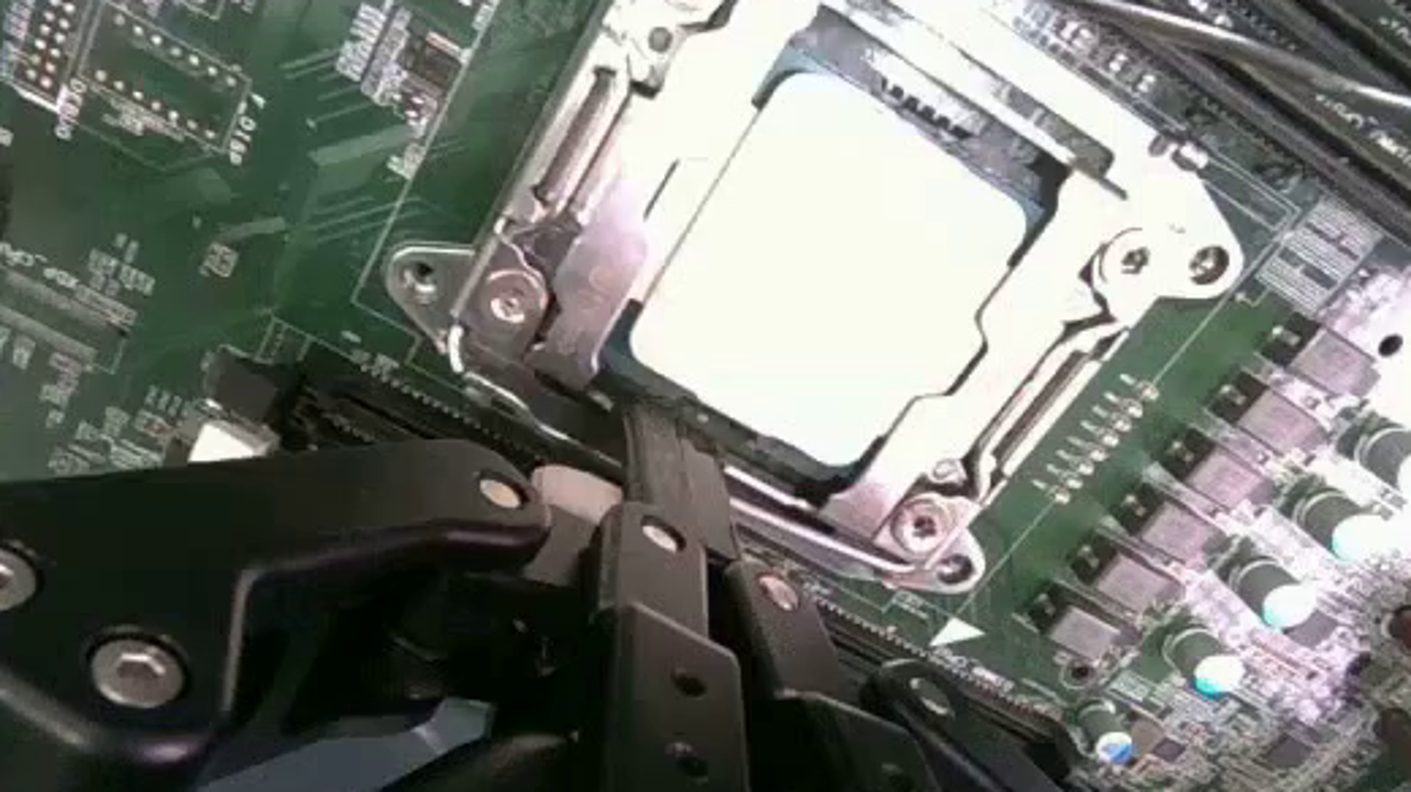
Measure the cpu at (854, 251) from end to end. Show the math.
True size ≈ 4.5 cm
Opposite edges: (746, 426), (924, 140)
Size in the image = sqrt((924 - 746)^2 + (426 - 140)^2) = 337 px
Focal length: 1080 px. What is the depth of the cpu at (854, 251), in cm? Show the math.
Distance = focal length * true size / size in the image = 1080 * 4.5 / 337 = 14.4 cm
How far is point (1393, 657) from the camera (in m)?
0.181
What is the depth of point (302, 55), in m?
0.140
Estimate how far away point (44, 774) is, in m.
0.066
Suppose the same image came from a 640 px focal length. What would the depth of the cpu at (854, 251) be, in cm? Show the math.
Distance = focal length * true size / size in the image = 640 * 4.5 / 337 = 8.5 cm
